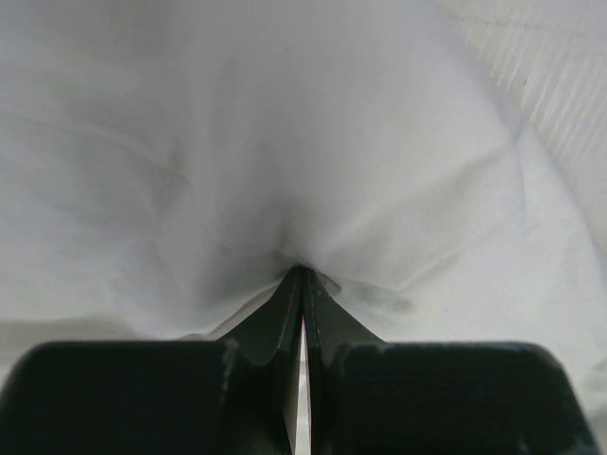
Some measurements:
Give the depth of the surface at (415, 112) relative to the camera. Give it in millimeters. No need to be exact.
115 millimetres

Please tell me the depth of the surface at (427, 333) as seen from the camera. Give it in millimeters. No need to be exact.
168 millimetres

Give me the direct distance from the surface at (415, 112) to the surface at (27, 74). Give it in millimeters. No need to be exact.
111 millimetres

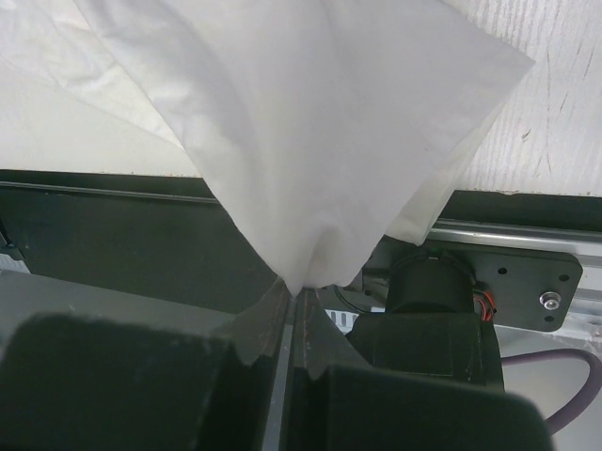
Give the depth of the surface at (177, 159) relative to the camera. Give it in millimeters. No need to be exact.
321 millimetres

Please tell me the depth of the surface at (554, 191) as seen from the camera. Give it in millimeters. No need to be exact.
249 millimetres

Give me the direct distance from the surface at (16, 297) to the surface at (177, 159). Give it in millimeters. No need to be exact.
389 millimetres

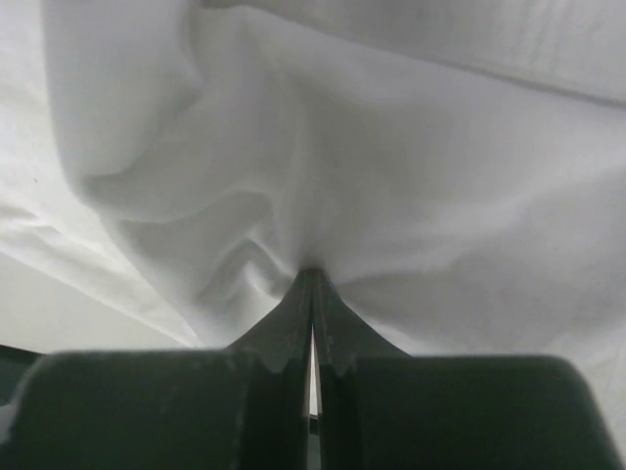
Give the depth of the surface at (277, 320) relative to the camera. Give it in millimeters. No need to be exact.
109 millimetres

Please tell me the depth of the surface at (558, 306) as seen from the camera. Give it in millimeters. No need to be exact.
150 millimetres

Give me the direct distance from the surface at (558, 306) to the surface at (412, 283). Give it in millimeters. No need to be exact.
57 millimetres

